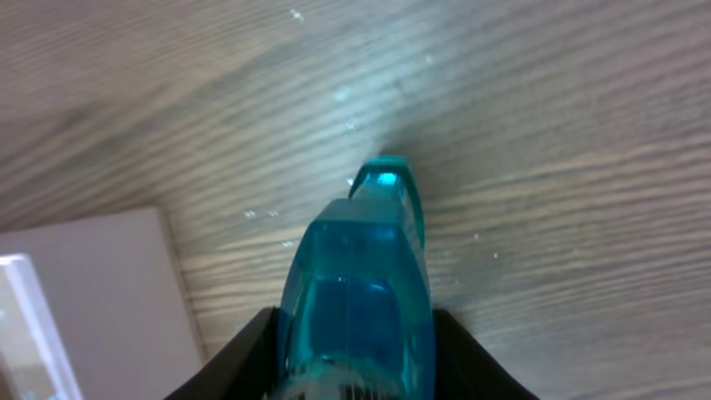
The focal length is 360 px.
**Need to know the nearer one: point x=253, y=46 or point x=110, y=309.**
Point x=110, y=309

**Distance of point x=693, y=30 from the lens? Measure in inches.**
Approximately 7.9 inches

**Please report the distance between the lens and point x=33, y=370. Measure in inches.**
Approximately 11.6 inches

**What's the depth to point x=258, y=191? Measure in inches.**
Approximately 9.8 inches

**In this picture, how far from the camera is point x=224, y=283? Measure in inches.**
Approximately 10.5 inches

**Say the depth of point x=352, y=313. Measure in inches.**
Approximately 2.8 inches

